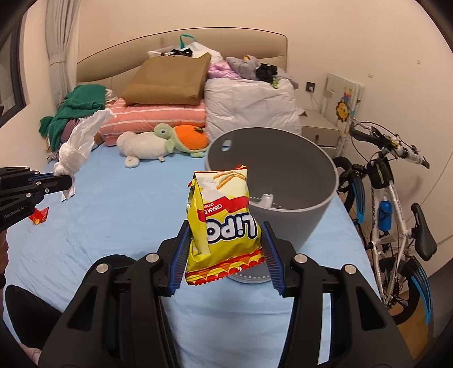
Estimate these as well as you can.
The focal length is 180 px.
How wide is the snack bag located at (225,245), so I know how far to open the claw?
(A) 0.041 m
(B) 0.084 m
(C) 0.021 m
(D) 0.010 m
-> (A) 0.041 m
